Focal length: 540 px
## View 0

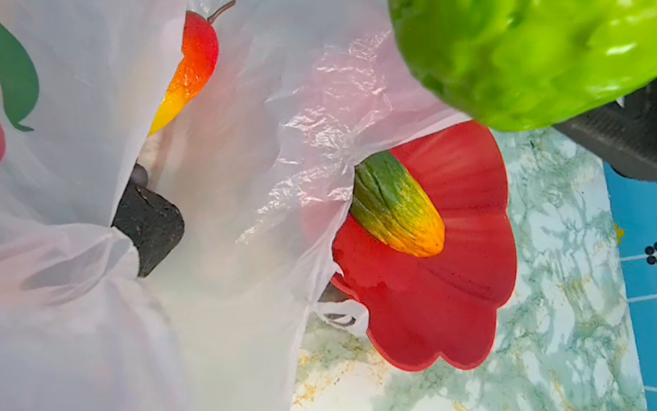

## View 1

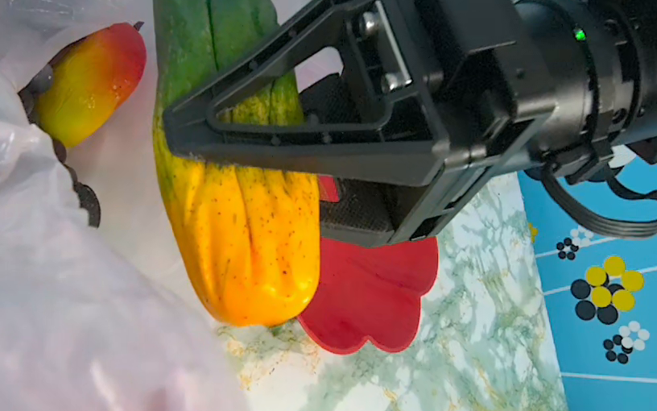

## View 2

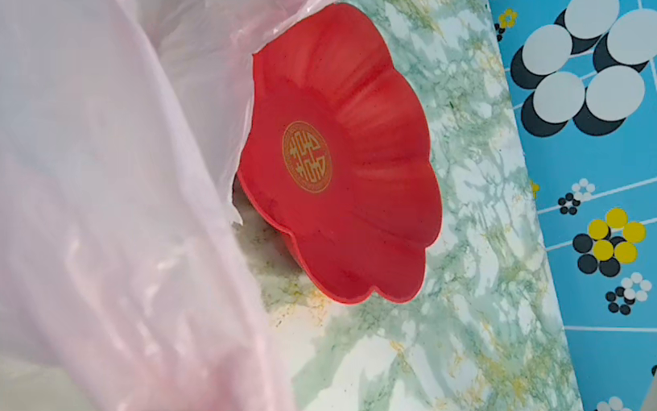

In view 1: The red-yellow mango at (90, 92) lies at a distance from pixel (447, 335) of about 437 mm.
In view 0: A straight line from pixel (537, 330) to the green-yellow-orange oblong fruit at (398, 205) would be 279 mm long.
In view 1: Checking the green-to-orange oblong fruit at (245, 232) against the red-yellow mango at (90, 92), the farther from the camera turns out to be the red-yellow mango.
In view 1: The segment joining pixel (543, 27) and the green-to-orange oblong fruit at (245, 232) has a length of 117 mm.
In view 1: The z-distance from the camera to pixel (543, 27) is 184 mm.
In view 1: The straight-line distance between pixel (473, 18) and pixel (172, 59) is 93 mm.
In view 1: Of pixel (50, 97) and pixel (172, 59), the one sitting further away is pixel (50, 97).
